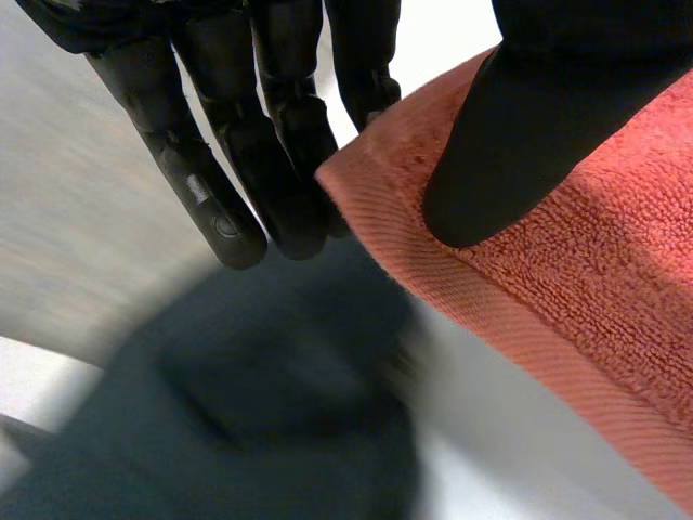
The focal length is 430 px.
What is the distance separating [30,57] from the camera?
18.10 inches

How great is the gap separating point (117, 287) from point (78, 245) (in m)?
0.08

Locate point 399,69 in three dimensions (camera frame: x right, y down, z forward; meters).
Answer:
(0.065, -0.246, 0.538)

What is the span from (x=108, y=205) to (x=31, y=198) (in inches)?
3.18

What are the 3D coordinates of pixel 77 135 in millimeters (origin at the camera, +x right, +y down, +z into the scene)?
(-323, -153, 504)

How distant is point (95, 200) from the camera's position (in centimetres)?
53.7

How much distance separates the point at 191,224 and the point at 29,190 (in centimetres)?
19.0

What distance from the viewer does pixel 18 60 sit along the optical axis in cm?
45.6

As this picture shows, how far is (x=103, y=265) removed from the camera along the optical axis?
0.57m

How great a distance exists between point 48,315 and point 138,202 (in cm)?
19.0

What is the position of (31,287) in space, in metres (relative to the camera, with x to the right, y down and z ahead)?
(-0.401, 0.031, 0.535)

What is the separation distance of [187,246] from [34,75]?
0.26 meters

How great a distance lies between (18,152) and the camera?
0.48 meters

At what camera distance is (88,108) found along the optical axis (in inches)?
19.69

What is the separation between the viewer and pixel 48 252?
1.740ft

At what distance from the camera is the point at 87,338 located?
58.8 cm

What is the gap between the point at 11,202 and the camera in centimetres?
49.4

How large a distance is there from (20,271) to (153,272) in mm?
153
